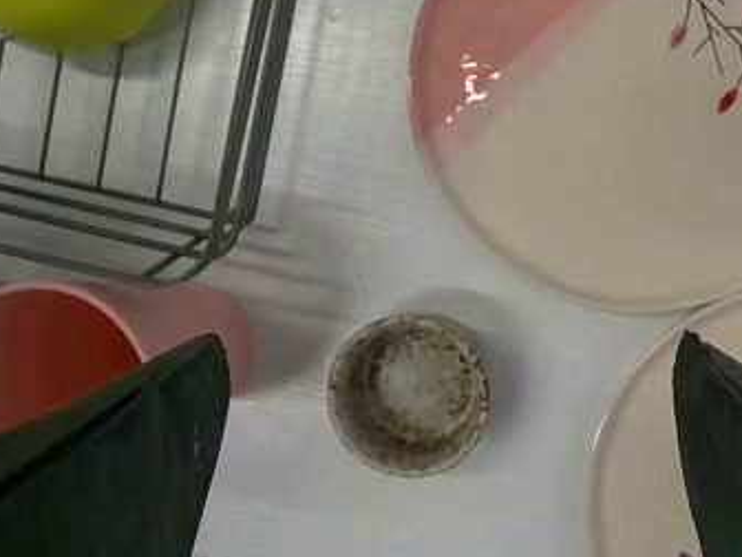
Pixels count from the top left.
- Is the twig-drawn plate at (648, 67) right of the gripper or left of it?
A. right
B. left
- A
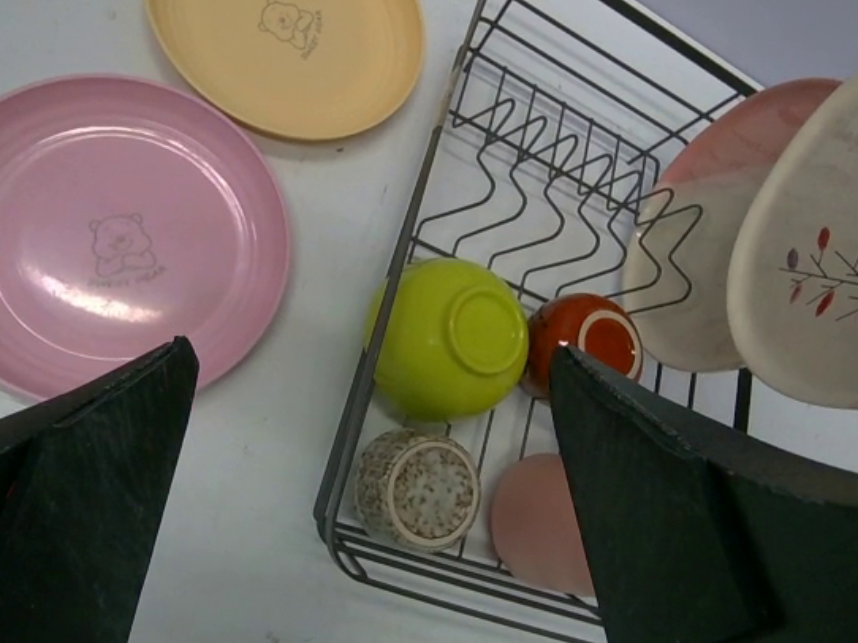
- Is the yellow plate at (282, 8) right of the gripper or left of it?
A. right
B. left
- B
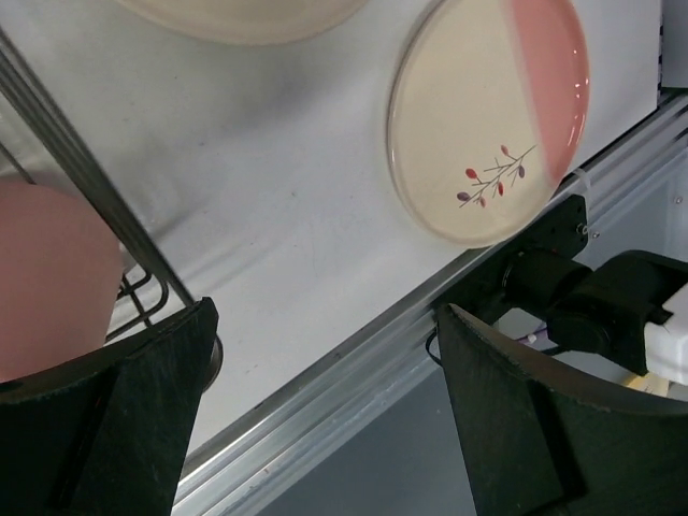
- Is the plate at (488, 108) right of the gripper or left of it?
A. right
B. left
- A
